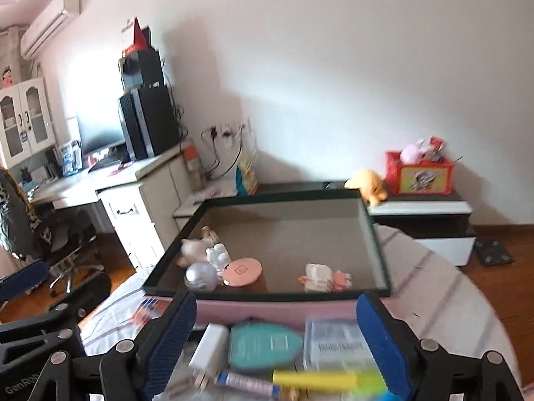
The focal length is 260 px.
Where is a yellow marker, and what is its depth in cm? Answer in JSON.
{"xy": [321, 382], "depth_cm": 18.8}
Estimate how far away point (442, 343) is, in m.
0.204
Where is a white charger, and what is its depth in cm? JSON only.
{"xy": [209, 345], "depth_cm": 22.2}
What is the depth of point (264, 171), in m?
1.443
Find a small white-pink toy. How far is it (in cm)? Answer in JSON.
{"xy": [323, 277], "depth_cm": 28.5}
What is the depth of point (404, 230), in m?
1.071
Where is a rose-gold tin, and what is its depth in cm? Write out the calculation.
Position in the image: (241, 271)
Opposite edges: (222, 275), (263, 275)
Size in the image = 263 − 222 = 41 px
Physical size ≈ 4.7 cm
Distance = focal length × physical size / size in the image = 260 × 4.7 / 41 = 29.8 cm
